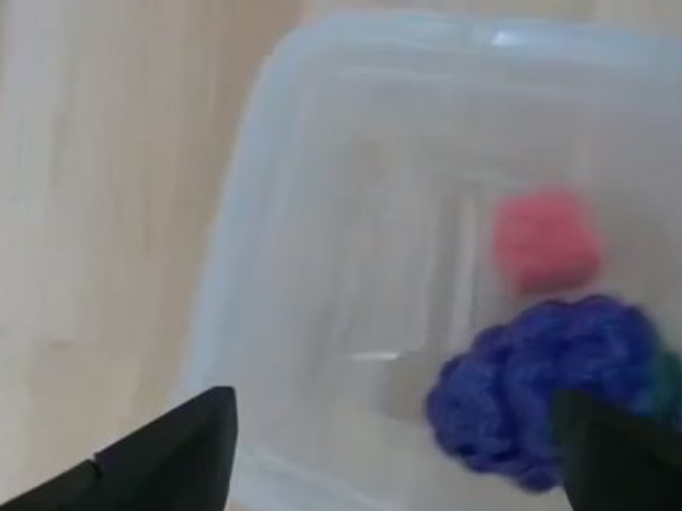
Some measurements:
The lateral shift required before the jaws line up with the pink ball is 4.0 cm right.
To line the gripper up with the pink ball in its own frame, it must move 2.5 cm up.
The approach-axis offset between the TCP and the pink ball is 4.1 cm.
